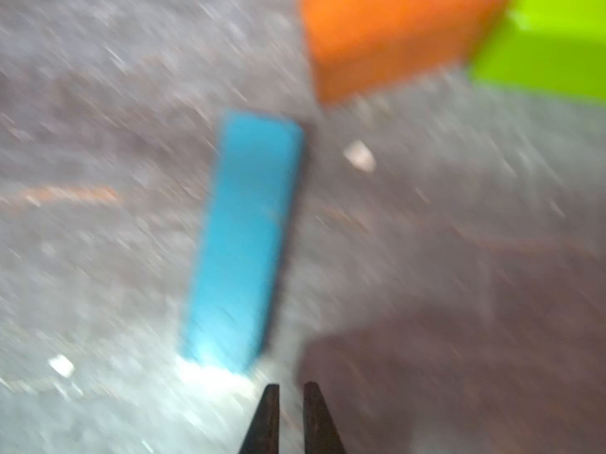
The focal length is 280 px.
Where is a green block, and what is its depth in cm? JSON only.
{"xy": [602, 50], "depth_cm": 8.3}
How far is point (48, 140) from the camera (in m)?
0.136
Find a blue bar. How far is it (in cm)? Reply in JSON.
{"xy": [261, 145], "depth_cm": 10.4}
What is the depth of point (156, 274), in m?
0.124
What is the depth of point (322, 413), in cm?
8.0
